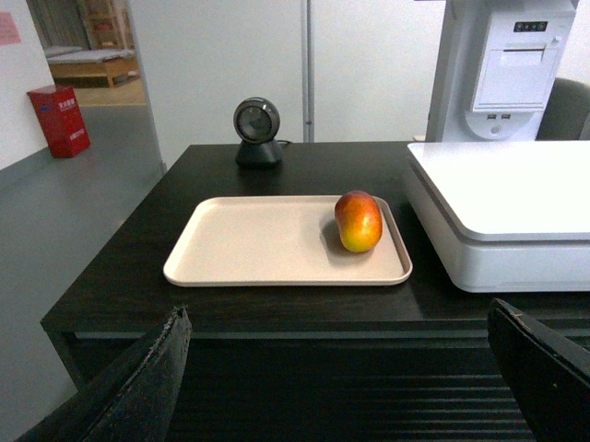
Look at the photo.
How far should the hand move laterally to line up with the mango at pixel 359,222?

right 6 cm

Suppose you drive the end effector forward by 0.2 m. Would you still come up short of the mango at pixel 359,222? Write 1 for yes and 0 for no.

1

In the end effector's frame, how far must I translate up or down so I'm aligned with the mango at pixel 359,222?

down 16 cm

